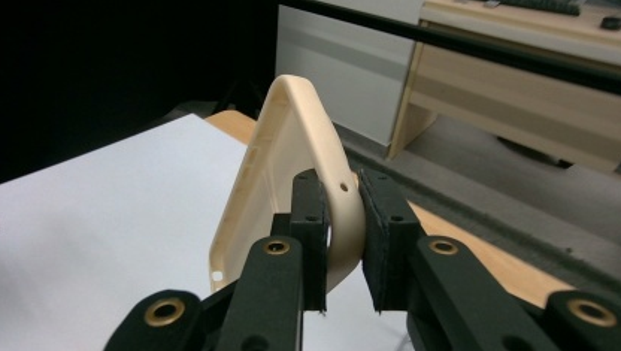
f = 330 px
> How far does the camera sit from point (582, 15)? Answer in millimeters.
1161
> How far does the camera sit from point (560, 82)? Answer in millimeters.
1085
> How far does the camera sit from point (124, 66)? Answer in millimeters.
1279
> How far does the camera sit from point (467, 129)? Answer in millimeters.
2024
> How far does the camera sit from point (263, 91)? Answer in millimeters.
1679
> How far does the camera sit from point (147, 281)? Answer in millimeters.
368
